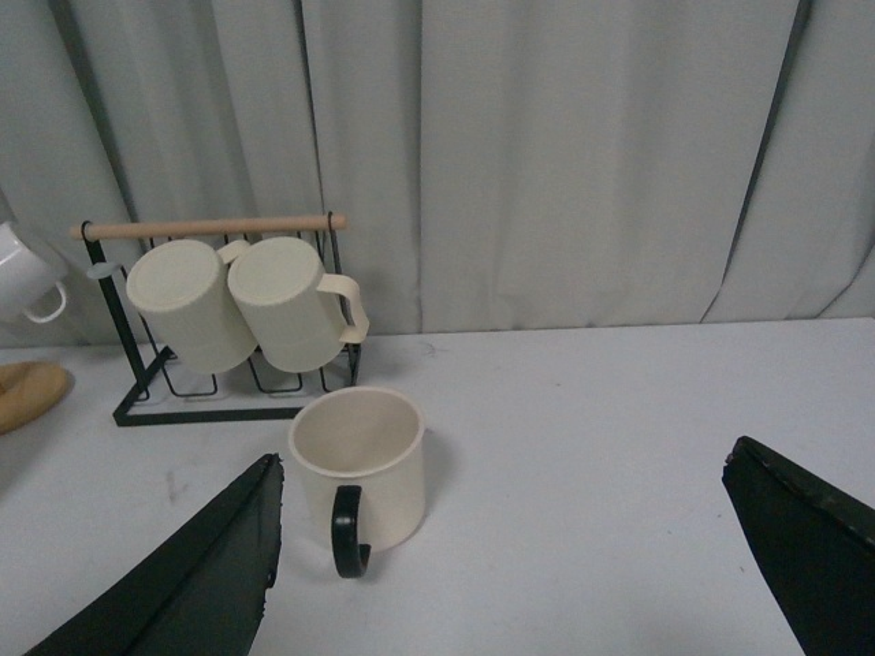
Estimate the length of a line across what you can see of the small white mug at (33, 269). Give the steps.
Physical span ≈ 8.5 cm
Opposite edges: (33, 234), (33, 321)
Apparent span = 321 - 234 = 87 px
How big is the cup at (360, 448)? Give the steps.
Physical span ≈ 12.0 cm
Opposite edges: (340, 389), (393, 546)
Apparent span = √((393 - 340)² + (546 - 389)²) = 166 px
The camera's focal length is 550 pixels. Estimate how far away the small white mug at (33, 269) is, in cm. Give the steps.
Distance = focal length × physical span / apparent span = 550 × 8.5 / 87 = 53.7 cm
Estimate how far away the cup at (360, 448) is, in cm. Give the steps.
Distance = focal length × physical span / apparent span = 550 × 12.0 / 166 = 39.8 cm
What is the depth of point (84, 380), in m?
0.588
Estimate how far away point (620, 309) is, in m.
0.629
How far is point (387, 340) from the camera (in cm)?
63.7
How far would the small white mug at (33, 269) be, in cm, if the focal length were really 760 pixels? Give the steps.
Distance = focal length × physical span / apparent span = 760 × 8.5 / 87 = 74.3 cm
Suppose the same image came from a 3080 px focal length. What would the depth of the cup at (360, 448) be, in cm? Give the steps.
Distance = focal length × physical span / apparent span = 3080 × 12.0 / 166 = 222.7 cm
